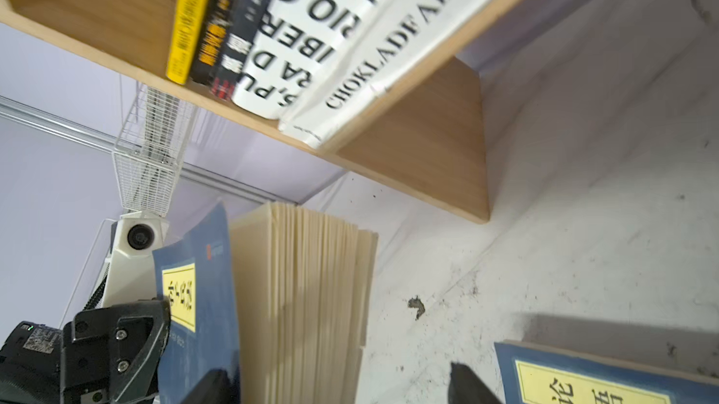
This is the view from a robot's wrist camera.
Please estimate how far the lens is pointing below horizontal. about 29 degrees
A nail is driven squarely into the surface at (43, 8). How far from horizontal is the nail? about 0 degrees
